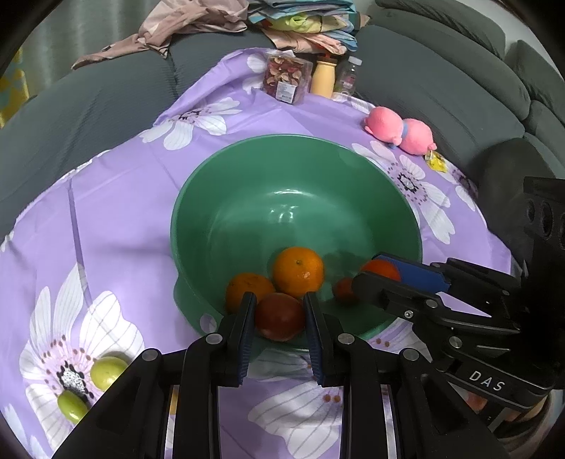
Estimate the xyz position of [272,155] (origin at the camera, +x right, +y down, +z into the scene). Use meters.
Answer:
(-0.009, -0.093, 0.220)

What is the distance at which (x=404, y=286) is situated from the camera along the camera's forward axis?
0.341ft

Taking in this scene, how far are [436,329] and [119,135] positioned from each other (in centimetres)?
56.4

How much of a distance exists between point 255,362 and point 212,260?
10.2 cm

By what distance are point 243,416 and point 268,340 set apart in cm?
9.0

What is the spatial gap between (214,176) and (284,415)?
211 mm

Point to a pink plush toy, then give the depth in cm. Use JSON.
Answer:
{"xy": [400, 131], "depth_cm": 38.9}

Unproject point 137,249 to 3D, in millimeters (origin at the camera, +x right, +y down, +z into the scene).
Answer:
(-151, 8, 192)

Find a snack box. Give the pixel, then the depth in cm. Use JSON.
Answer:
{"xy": [285, 79], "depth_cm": 40.2}

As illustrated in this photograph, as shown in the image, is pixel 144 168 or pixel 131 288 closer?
pixel 131 288

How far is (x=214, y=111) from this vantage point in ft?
1.242

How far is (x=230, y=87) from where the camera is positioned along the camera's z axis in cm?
42.0

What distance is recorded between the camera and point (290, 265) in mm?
177

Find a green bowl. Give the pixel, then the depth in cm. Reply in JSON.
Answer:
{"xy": [296, 141], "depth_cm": 21.5}

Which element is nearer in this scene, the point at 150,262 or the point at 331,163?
the point at 150,262

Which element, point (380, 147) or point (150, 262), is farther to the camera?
point (380, 147)

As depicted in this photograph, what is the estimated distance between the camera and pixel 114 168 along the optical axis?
0.273 meters

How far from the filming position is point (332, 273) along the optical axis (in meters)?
0.218

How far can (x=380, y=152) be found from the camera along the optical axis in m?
0.396

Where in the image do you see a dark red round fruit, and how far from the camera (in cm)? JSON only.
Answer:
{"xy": [281, 318], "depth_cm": 10.2}

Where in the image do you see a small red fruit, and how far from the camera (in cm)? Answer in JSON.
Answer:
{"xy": [344, 290], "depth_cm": 19.0}

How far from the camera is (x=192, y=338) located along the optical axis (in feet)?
0.504
